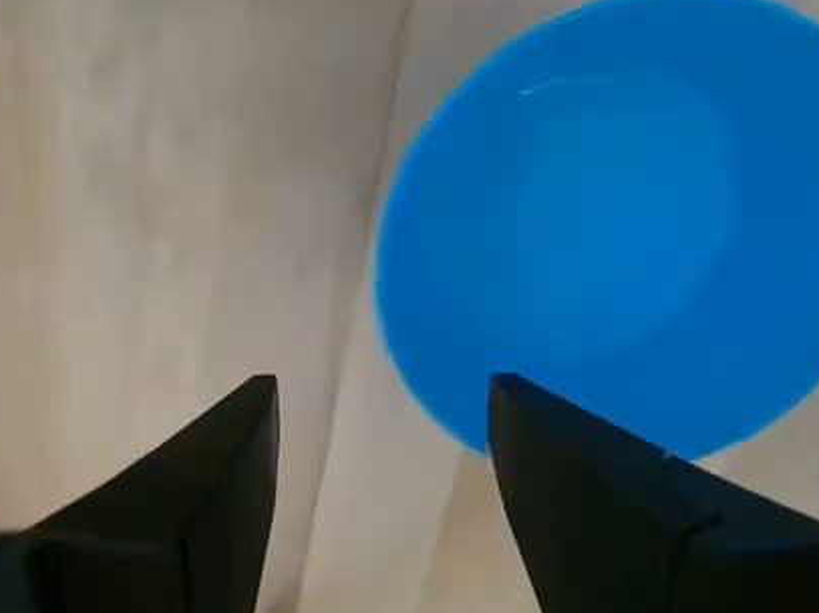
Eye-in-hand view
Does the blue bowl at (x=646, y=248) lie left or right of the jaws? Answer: right
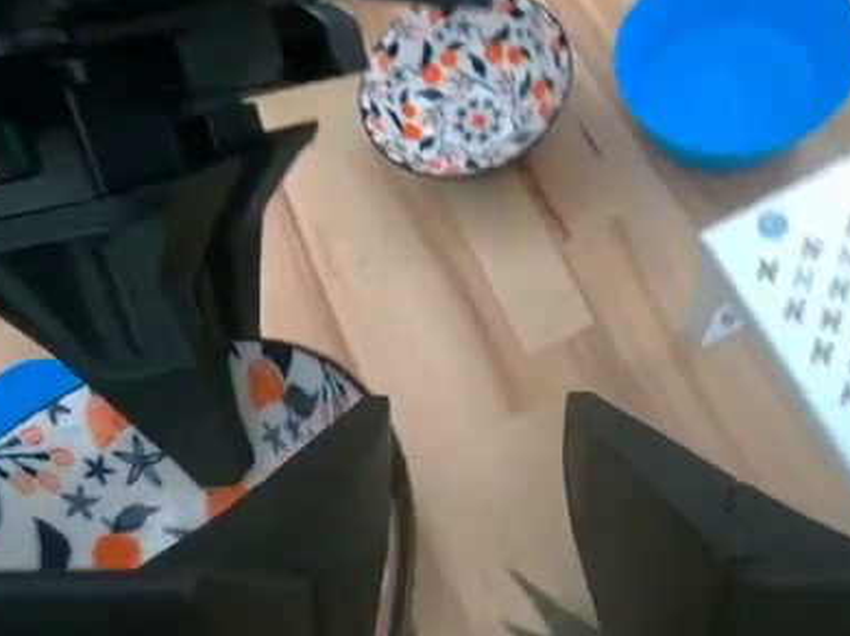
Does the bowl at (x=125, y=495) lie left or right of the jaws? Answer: left
